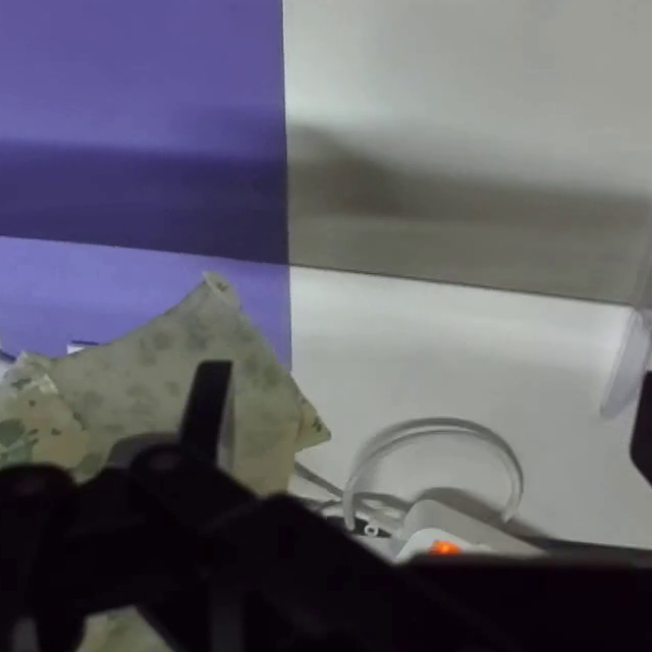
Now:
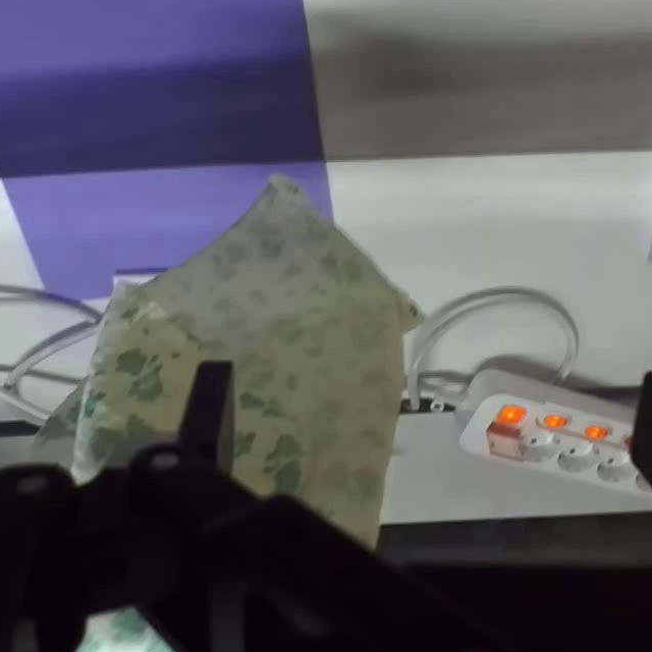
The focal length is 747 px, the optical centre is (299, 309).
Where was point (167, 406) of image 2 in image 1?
hidden
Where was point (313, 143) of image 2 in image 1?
[278, 246]
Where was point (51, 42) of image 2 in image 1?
[44, 115]
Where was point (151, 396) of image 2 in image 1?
hidden
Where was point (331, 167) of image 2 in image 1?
[294, 272]
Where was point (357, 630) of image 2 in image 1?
on the gripper
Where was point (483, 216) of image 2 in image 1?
[438, 344]
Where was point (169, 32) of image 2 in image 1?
[156, 123]
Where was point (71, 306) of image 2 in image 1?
hidden
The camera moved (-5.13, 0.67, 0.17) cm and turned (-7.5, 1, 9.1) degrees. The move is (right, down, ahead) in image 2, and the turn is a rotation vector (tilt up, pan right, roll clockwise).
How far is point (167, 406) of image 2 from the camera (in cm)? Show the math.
Same point in image 1: hidden, so can't triangulate
Estimated depth ~ 31.5 cm
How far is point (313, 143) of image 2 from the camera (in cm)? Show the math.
Same point in image 1: (278, 246)
Lens distortion: small
Corrected for the turn = (278, 246) rotated by (7.5, -1, -9.1) degrees = (247, 151)
Shift in x = 247 - 313 = -66 px
Pixels from centre = 247 - 299 = -52 px
Depth = (focal length * move right - pixels from centre * move ahead) / shift = (747 * (-5.13) - (-52) * 0.17) / (-66) = (-3832.11 - (-8.84)) / (-66) = -3823.27 / (-66) = 57.9 cm
